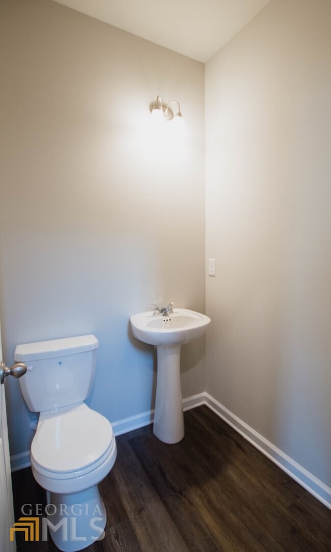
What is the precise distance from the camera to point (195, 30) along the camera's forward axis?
1.66 meters

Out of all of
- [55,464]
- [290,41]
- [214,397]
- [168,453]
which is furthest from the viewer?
[214,397]

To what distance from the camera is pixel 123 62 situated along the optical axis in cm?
167

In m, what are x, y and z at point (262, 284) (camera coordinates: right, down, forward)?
(0.59, 0.05, 1.62)

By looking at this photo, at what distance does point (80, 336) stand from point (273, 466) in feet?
4.56

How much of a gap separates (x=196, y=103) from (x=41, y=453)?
7.58 ft

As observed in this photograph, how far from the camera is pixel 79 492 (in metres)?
1.11

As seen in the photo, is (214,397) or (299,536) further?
(214,397)

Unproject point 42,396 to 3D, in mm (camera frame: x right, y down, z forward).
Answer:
(-654, 642, 1411)

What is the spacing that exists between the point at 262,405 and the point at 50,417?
1245 millimetres

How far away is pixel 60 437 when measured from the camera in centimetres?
124

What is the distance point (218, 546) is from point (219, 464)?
17.8 inches

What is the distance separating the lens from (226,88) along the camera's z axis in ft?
5.84

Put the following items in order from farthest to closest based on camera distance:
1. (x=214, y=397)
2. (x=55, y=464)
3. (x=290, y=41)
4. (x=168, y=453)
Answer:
1. (x=214, y=397)
2. (x=168, y=453)
3. (x=290, y=41)
4. (x=55, y=464)

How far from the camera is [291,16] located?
4.38 feet

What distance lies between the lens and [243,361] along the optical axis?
1806 millimetres

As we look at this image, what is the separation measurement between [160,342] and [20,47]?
1.76 meters

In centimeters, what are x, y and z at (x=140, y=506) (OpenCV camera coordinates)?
(-12, 117, 134)

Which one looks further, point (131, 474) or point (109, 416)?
point (109, 416)

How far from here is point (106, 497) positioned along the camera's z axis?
1.40m

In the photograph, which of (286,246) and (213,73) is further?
(213,73)

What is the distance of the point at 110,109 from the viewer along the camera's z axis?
1646 millimetres

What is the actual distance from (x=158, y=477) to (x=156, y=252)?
1.37 metres
